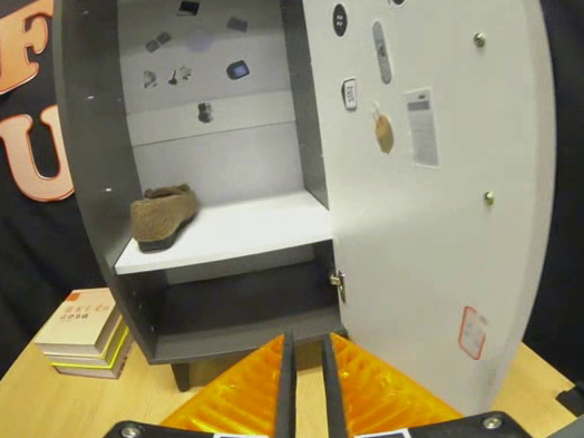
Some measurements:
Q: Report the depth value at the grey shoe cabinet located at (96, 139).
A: 0.486 m from the camera.
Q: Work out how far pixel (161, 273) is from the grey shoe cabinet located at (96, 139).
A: Best guess: 0.361 m.
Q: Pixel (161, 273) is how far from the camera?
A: Its depth is about 0.728 m.
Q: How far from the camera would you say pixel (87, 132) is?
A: Pixel (87, 132) sits about 0.451 m away.
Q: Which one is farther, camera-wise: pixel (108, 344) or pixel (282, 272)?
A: Pixel (282, 272) is deeper.
